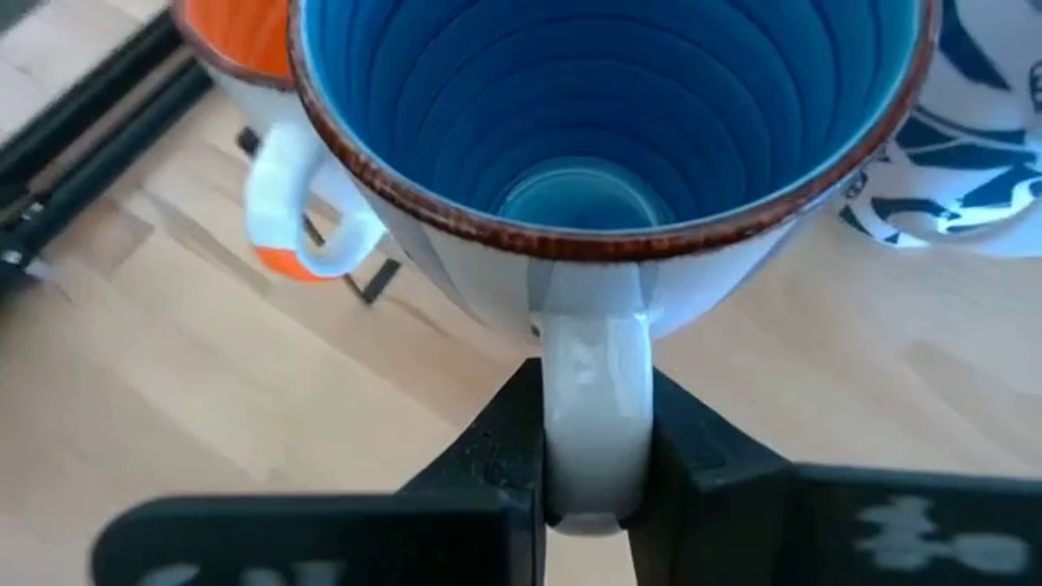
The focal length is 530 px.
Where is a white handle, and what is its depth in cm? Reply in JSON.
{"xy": [595, 344], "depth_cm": 7.9}
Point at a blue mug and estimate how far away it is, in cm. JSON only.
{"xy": [591, 147], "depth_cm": 14.9}
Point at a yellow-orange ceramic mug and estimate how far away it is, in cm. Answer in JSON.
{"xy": [233, 30], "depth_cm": 13.9}
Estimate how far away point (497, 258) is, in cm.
6.4
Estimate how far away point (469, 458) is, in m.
0.064
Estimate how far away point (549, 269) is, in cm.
6.4
